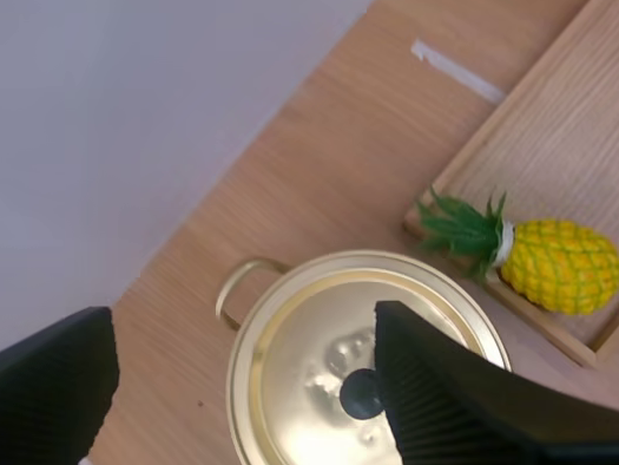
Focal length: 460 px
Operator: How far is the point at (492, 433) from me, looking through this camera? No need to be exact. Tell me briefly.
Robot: The point at (492, 433) lies at roughly 0.06 m from the camera.
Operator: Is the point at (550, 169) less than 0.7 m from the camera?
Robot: Yes
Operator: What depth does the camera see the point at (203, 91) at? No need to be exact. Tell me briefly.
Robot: The point at (203, 91) sits 0.31 m from the camera.
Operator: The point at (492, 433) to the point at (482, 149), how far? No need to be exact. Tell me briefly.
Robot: Taking depth into account, the point at (492, 433) and the point at (482, 149) are 0.33 m apart.
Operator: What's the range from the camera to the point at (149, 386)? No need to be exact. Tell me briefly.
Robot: Looking through the camera, the point at (149, 386) is about 0.38 m away.
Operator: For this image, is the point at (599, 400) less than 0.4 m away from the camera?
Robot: Yes
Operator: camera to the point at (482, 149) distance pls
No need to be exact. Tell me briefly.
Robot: The distance from the camera to the point at (482, 149) is 0.36 m.
